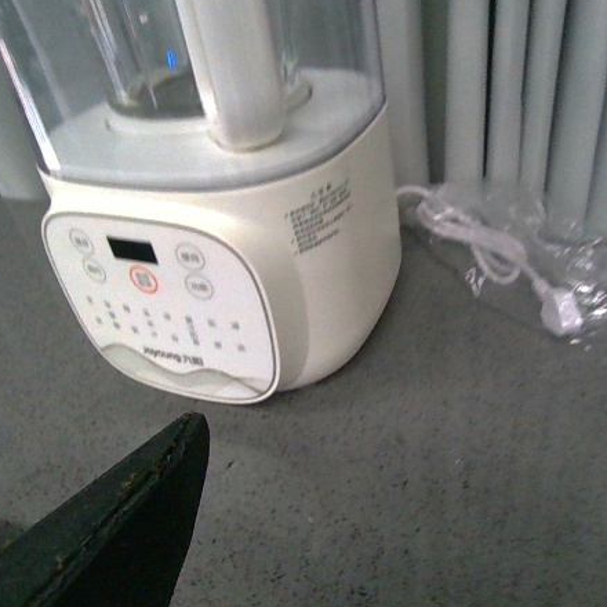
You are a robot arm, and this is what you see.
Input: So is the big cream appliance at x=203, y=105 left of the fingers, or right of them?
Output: left
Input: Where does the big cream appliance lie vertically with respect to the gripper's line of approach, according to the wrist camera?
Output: 0.019m up
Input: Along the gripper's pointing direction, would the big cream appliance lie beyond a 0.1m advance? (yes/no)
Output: yes
